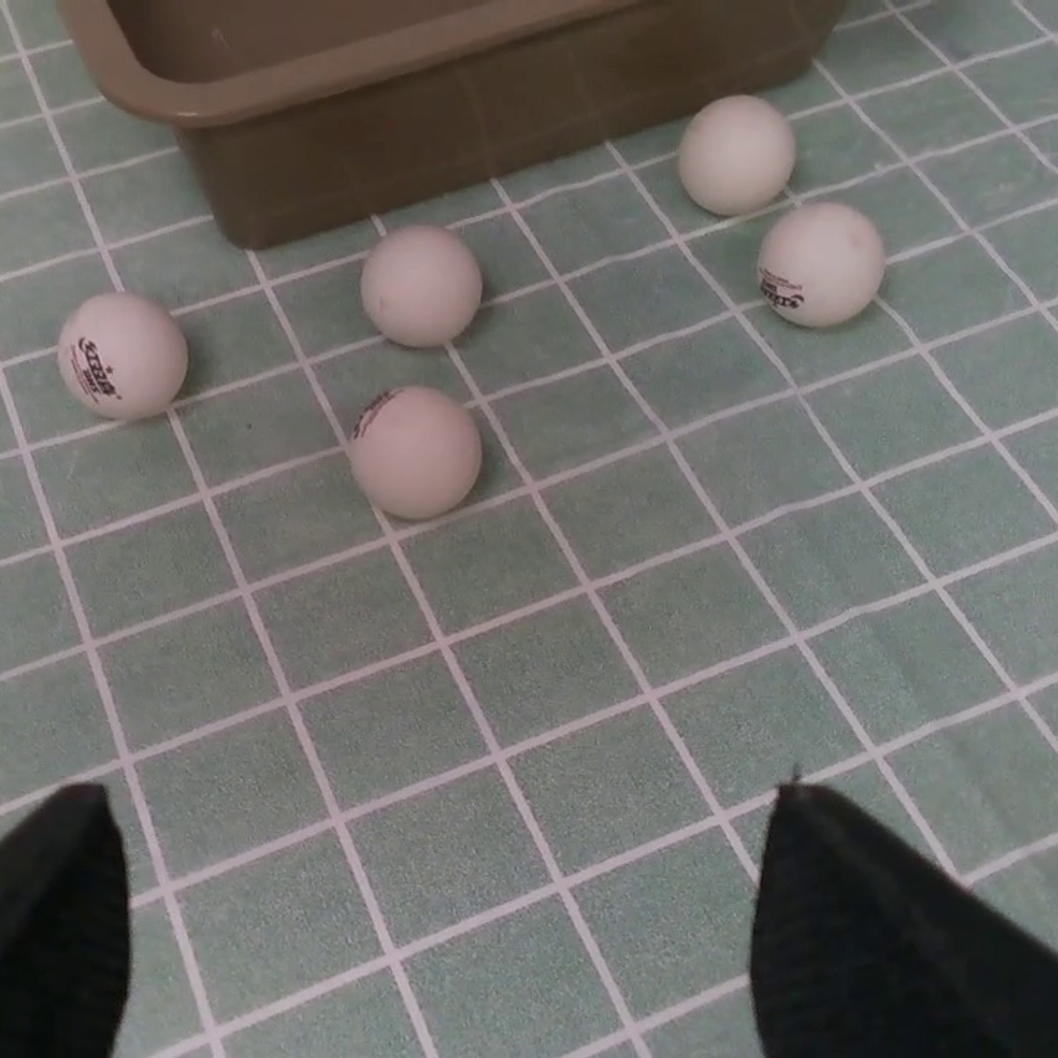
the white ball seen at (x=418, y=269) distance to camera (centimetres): 42.3
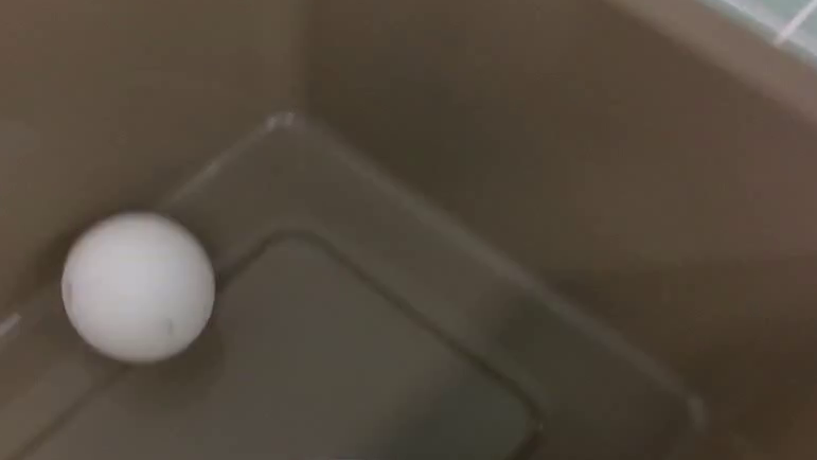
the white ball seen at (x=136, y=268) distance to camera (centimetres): 26.1
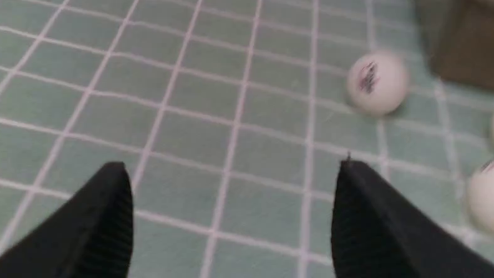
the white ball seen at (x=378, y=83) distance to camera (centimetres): 36.3
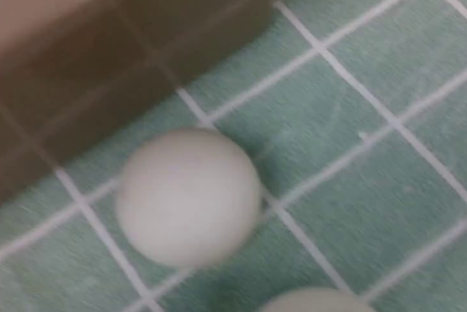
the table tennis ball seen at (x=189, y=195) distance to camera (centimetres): 14.9
